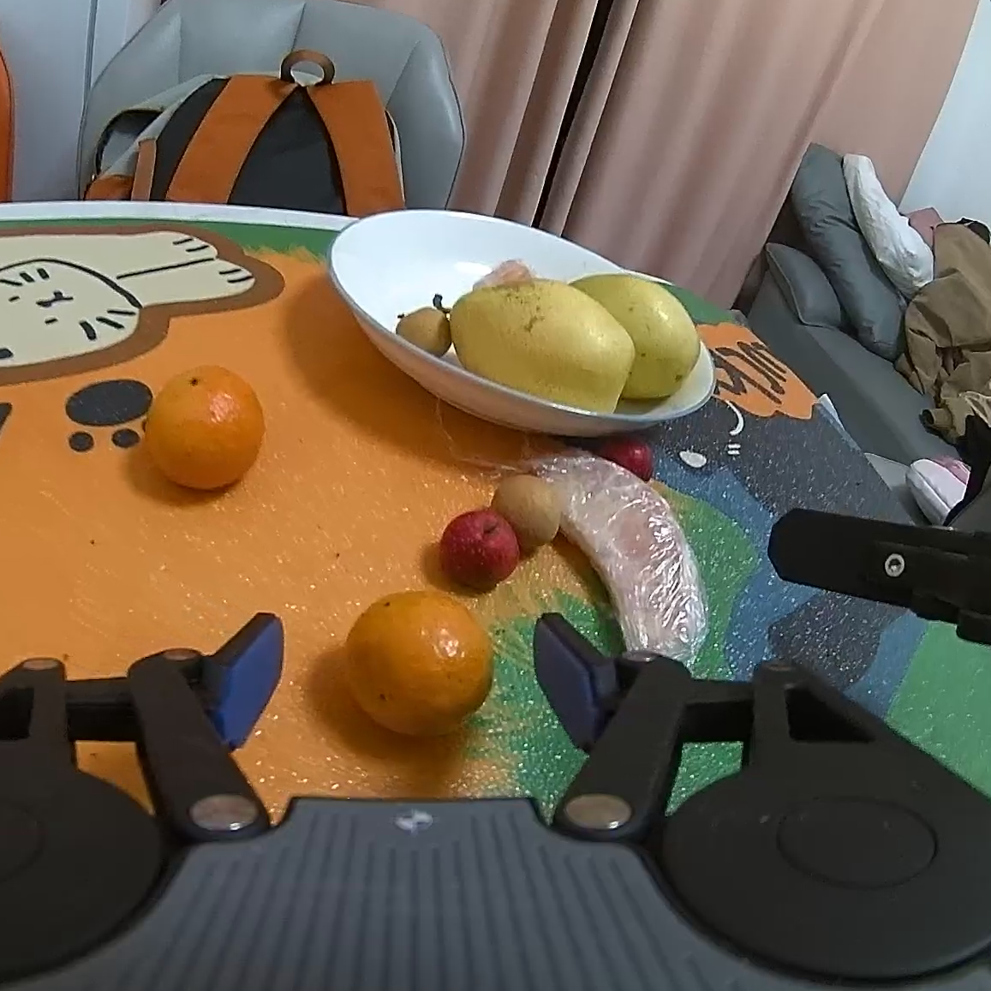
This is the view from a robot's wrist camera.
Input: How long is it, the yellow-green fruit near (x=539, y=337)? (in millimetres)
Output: around 79mm
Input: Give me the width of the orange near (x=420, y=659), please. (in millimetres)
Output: around 37mm
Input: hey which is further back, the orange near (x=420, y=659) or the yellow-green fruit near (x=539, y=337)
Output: the yellow-green fruit
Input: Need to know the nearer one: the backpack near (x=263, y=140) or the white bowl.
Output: the white bowl
